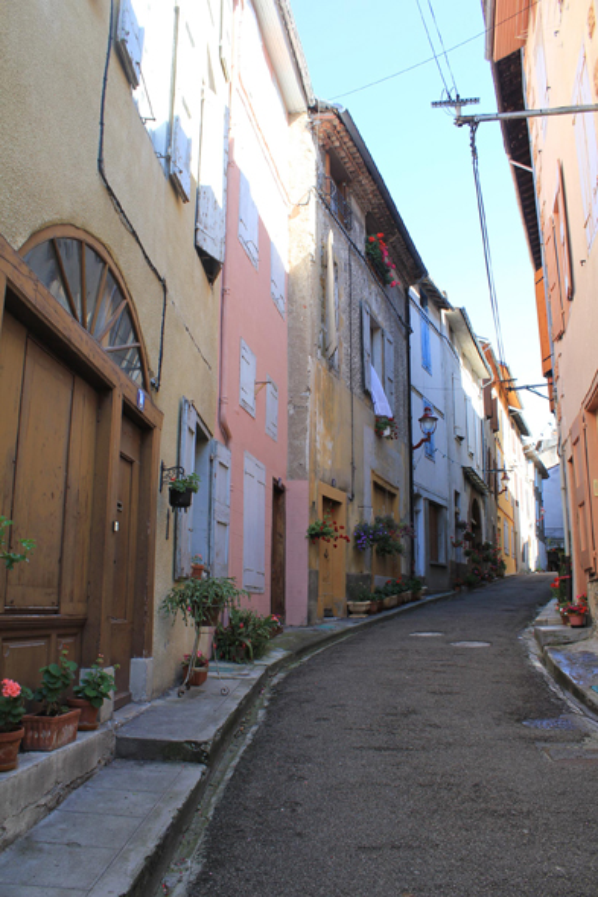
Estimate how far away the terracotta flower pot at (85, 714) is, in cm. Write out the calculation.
Edge pixels: (83, 698), (83, 731)
True size: about 15.9 cm
Size in the image = 731 - 698 = 33 px
Focal length: about 780 px
Depth = focal length * true size / size in the image = 780 * 15.9 / 33 = 375.8 cm
